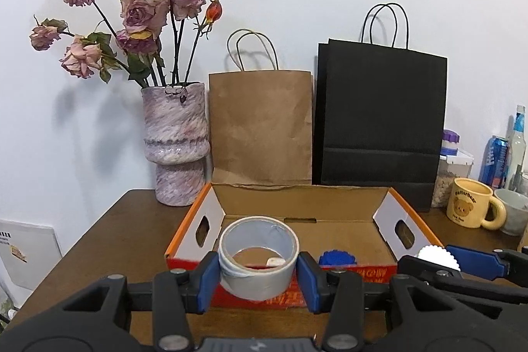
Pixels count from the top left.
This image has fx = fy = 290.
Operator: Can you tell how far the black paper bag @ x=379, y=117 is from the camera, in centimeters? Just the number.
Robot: 49
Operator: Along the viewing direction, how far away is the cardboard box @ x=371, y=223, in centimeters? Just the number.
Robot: 50
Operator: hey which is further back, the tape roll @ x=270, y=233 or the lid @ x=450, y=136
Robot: lid
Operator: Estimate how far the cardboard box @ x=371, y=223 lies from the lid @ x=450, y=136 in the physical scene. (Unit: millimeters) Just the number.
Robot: 260
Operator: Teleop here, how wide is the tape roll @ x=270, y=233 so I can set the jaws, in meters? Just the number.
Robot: 0.04
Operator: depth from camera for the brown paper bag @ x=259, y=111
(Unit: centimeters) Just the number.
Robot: 55
